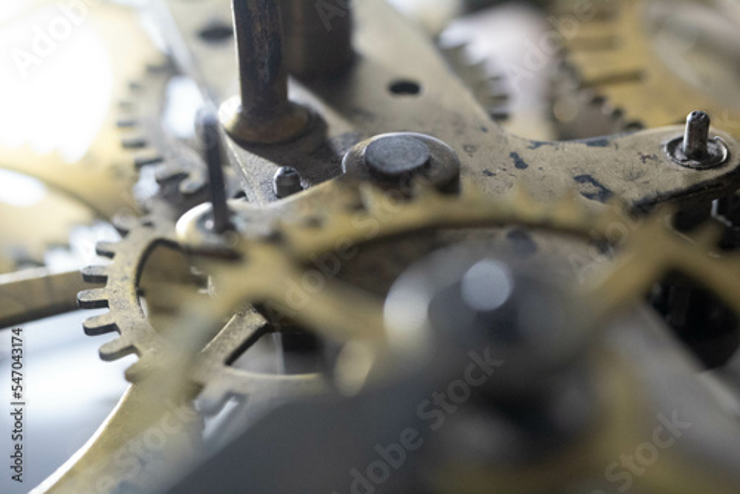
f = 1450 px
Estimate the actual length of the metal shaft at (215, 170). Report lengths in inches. 0.5
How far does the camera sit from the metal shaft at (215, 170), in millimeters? 138
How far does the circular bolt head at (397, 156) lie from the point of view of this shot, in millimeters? 147
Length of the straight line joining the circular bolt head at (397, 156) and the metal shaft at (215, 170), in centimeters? 2.0
